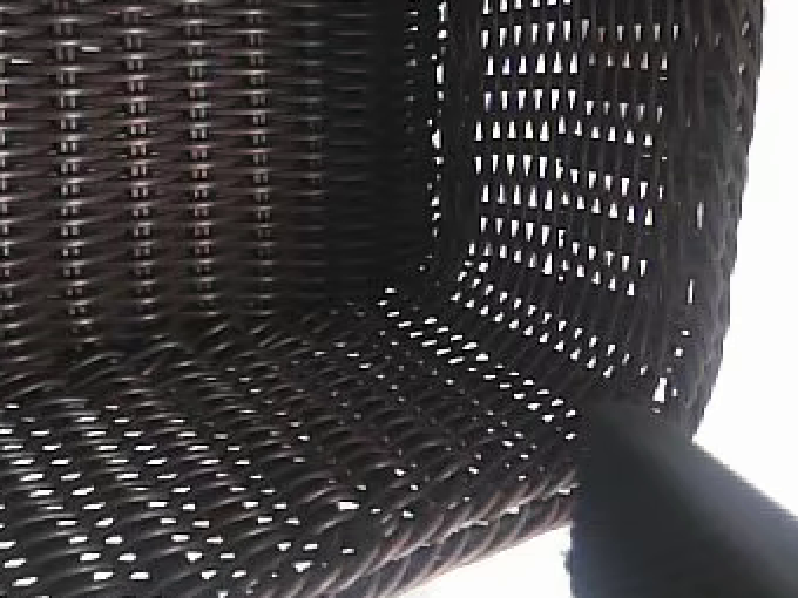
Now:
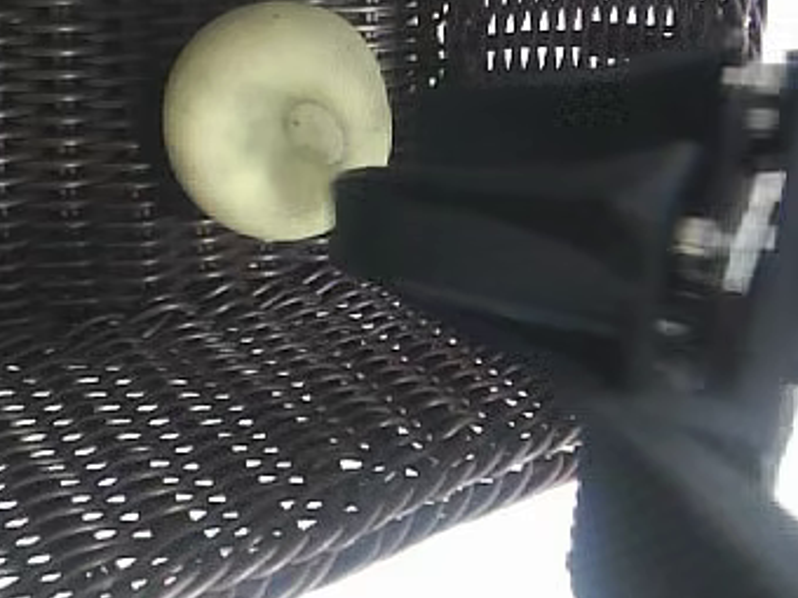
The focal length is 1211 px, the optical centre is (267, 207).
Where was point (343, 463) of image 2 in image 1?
[341, 504]
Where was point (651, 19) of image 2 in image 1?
[645, 64]
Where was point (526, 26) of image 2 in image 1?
[523, 69]
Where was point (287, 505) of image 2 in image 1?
[284, 547]
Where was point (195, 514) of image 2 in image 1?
[192, 556]
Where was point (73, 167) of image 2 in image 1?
[76, 206]
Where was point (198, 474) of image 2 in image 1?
[195, 515]
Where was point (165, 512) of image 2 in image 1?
[162, 553]
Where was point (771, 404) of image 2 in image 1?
moved
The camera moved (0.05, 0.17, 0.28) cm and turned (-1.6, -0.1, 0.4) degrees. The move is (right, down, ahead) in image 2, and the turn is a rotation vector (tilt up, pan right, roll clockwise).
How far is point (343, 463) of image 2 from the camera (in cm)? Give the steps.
In image 1: (341, 504)
Lens distortion: small
Corrected for the turn = (341, 504) rotated by (1.6, 0.1, -0.4) degrees = (345, 468)
Disparity in y = 468 − 463 = 5 px, too small to triangulate
Depth ≈ 29.0 cm
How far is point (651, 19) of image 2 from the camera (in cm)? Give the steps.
In image 1: (645, 64)
Lens distortion: small
Corrected for the turn = (645, 64) rotated by (1.6, 0.1, -0.4) degrees = (648, 27)
Disparity in y = 27 − 19 = 8 px, too small to triangulate
Depth ≈ 33.7 cm
